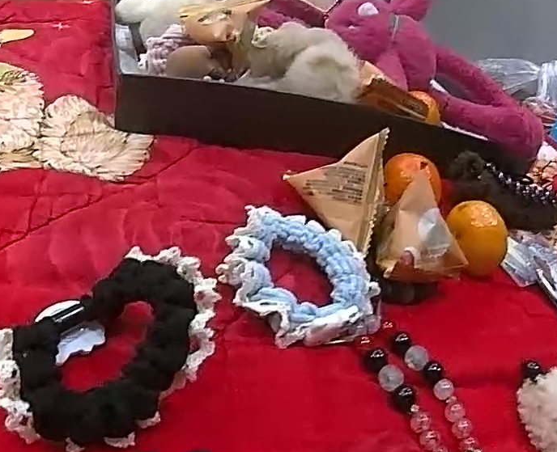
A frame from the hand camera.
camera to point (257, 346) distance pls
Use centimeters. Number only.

17.6

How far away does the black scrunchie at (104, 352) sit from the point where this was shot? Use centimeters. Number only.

15.3

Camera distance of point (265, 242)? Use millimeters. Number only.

205

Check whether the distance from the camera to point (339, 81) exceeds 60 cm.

No.

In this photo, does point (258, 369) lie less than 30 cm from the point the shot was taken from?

Yes.

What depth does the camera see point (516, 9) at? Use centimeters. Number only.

99.3

